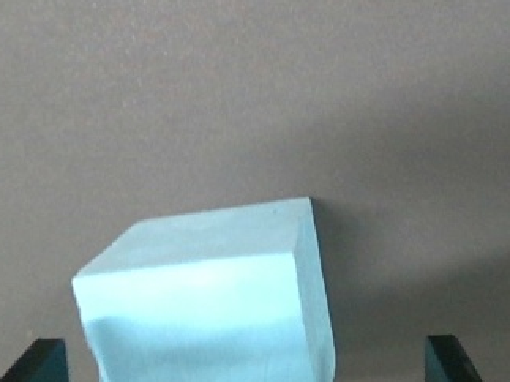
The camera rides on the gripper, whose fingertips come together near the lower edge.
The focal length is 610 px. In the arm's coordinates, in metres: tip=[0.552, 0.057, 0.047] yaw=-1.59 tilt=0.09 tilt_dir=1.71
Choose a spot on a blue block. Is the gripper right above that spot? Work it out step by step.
Blue block: pixel (212, 351)
Where the gripper would land: (249, 377)
Offset right in the image ≈ -0.006 m
Offset up in the image ≈ 0.015 m
Image right, in the arm's axes = (cos(yaw), sin(yaw)) = (cos(-1.59), sin(-1.59)) = (-0.019, -1.000)
Image up, in the arm's axes = (-sin(yaw), cos(yaw)) = (1.000, -0.019)
Move = offset right · image right + offset up · image up = -0.006 · (-0.019, -1.000) + 0.015 · (1.000, -0.019) = (0.015, 0.006) m
New position = tip + move = (0.552, 0.057) + (0.015, 0.006) = (0.567, 0.063) m
Distance to move = √(0.015² + 0.006²) = 0.016 m
Lined up (within 0.02 m)? 0.016 < 0.02, so yes
